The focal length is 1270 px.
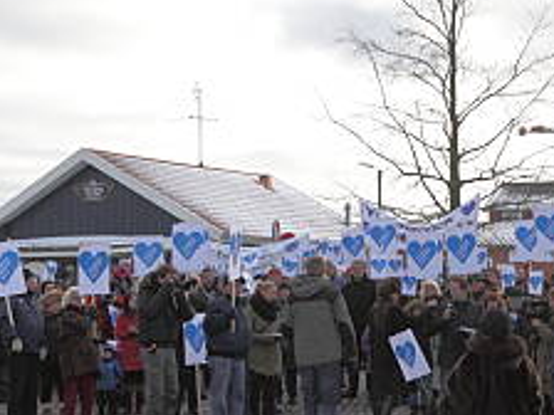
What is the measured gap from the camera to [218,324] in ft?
45.4

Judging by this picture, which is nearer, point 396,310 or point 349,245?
point 396,310

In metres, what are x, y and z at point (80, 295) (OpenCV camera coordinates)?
(-2.71, 1.22, 17.75)

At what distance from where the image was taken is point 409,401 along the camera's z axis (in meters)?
17.3

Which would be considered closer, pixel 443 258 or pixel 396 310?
pixel 396 310

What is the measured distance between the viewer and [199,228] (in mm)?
18601

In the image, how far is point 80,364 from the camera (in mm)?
15448

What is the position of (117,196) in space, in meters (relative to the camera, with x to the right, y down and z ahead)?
(-5.13, -0.34, 41.57)

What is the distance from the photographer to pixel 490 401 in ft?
26.7

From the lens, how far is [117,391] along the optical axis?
1747 centimetres

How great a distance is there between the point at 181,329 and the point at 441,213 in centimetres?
983

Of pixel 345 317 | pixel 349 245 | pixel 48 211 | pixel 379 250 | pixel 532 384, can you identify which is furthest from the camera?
pixel 48 211

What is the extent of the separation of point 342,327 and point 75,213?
98.0ft

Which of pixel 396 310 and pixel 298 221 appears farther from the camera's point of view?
pixel 298 221

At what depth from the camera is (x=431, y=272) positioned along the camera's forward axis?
20.0m

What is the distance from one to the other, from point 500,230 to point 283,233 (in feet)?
115

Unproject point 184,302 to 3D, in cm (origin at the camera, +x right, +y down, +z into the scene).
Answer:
(-102, 106, 1412)

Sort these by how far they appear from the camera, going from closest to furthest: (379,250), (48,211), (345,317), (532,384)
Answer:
(532,384), (345,317), (379,250), (48,211)

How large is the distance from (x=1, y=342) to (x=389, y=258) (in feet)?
21.7

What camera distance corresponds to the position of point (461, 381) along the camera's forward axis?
8.21m

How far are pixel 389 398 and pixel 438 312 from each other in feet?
4.22

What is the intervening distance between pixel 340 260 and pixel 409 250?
7520mm

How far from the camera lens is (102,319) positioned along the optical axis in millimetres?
17637
